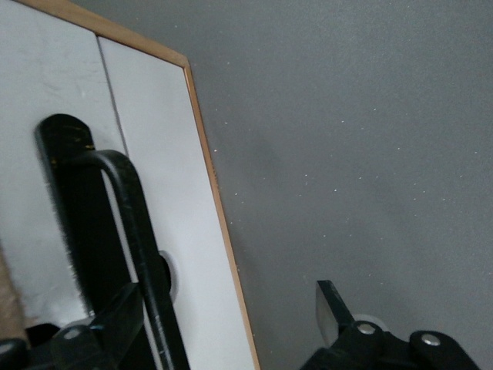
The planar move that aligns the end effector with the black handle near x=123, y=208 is 4.8 cm left and 5.5 cm up.
